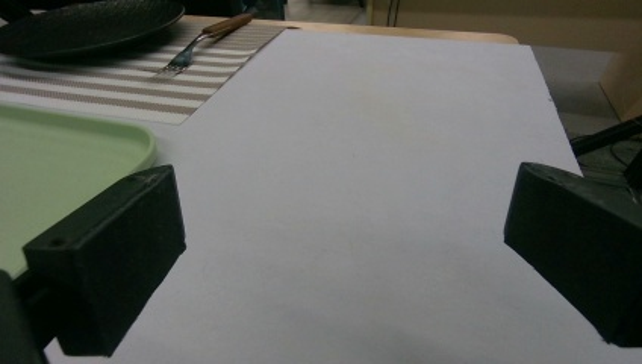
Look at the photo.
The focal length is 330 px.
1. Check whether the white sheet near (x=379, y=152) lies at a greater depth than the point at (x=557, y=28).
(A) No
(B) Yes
A
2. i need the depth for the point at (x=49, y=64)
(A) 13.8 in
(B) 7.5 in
A
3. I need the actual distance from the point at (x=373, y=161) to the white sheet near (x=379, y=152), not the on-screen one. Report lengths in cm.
1.1 cm
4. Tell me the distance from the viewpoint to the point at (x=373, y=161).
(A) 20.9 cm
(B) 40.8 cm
A
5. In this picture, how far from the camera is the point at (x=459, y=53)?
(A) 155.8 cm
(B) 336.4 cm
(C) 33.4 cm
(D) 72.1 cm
C
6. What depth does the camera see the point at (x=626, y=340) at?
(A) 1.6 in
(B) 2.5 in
B
